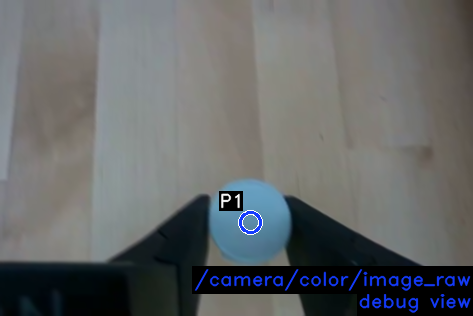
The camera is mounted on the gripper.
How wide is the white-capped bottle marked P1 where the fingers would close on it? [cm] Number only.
2.6
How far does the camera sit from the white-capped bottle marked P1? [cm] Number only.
9.0
